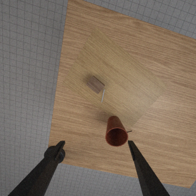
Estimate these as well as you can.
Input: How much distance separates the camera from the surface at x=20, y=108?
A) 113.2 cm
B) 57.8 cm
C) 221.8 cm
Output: A) 113.2 cm
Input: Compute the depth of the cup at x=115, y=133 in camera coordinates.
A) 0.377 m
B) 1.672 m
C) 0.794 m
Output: A) 0.377 m
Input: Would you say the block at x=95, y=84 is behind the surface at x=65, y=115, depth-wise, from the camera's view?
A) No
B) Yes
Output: A) No
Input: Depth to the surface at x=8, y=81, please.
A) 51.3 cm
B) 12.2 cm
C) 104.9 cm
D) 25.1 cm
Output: C) 104.9 cm
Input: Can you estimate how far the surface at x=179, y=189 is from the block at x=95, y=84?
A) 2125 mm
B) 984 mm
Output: A) 2125 mm
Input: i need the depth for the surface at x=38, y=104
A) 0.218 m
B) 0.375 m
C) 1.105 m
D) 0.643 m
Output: C) 1.105 m
